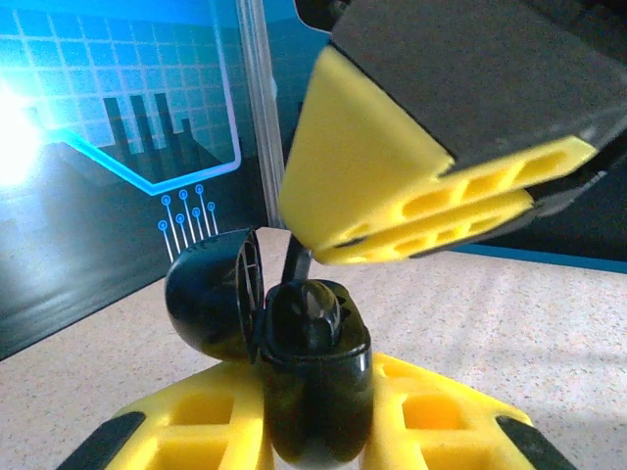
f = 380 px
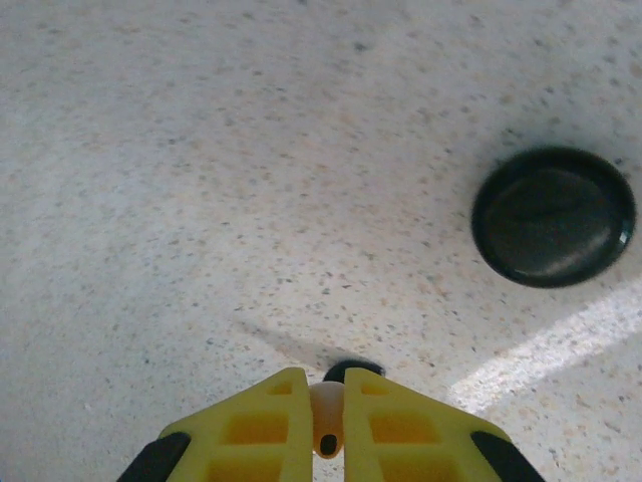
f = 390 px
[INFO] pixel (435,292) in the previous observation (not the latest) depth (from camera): 513 millimetres
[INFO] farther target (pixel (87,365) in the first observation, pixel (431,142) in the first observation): pixel (87,365) in the first observation
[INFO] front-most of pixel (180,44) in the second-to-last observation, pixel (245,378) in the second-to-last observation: pixel (245,378) in the second-to-last observation
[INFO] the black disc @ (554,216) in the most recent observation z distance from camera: 125 millimetres
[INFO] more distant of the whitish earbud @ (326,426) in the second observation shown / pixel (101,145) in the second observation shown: pixel (101,145) in the second observation shown
